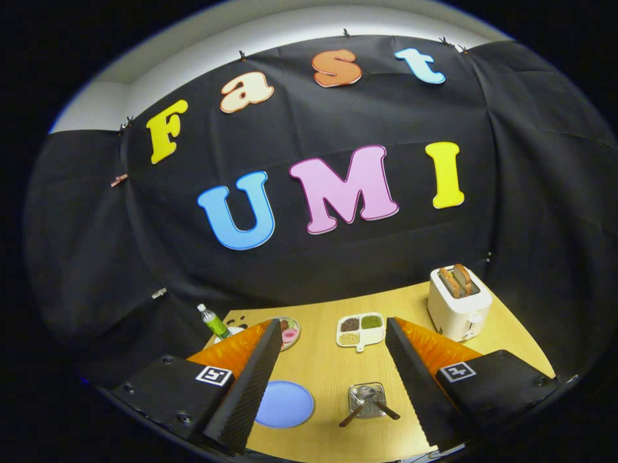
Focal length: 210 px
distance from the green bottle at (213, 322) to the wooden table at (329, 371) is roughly 49.1 centimeters
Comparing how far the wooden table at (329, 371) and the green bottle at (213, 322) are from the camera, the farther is the green bottle.
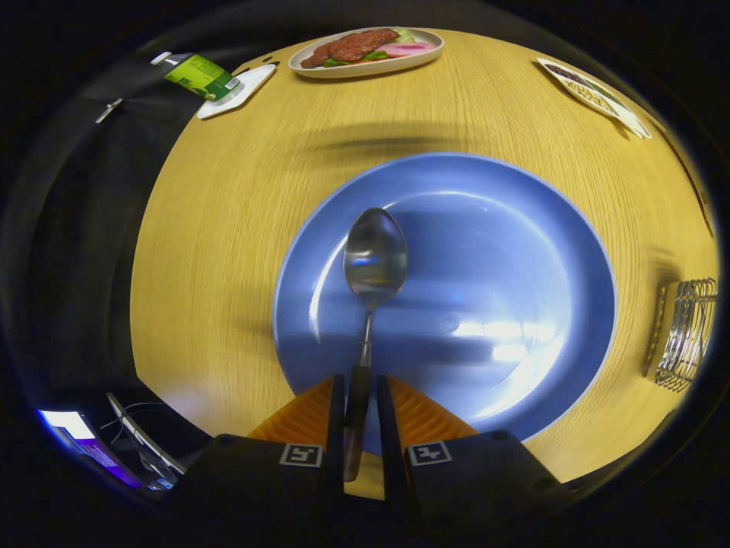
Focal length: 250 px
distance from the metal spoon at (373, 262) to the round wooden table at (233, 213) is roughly 16.2 centimeters
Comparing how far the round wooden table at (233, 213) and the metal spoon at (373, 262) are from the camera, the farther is the round wooden table.
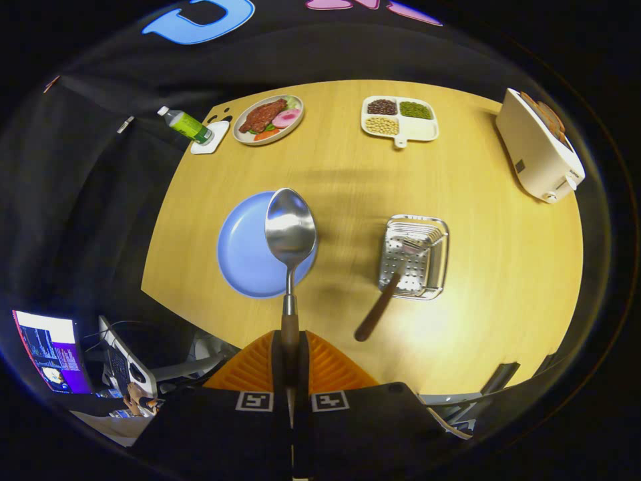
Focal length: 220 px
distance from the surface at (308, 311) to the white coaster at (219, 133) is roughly 62.8 centimeters
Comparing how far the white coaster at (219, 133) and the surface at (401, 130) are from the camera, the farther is the white coaster at (219, 133).
